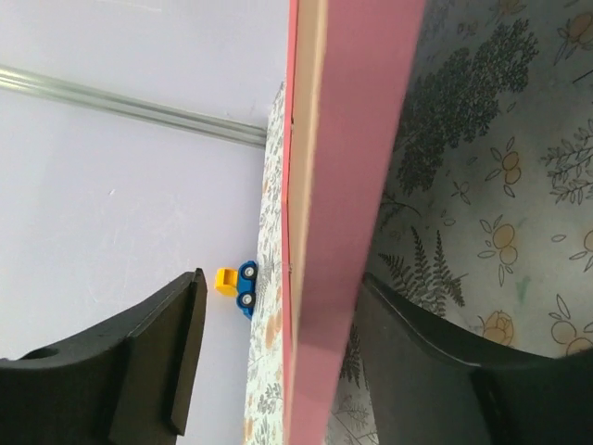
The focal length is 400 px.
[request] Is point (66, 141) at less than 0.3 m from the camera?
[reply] no
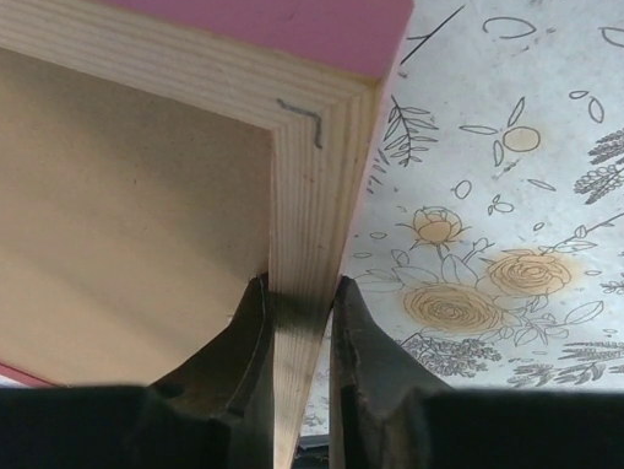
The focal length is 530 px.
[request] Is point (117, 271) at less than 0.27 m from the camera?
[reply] yes
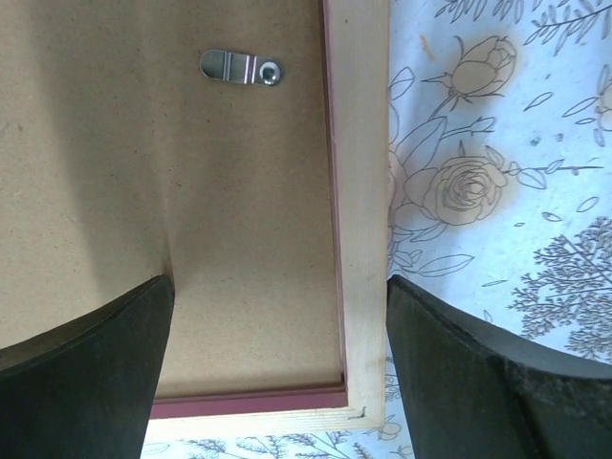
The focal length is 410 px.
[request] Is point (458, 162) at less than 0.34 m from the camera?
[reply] yes
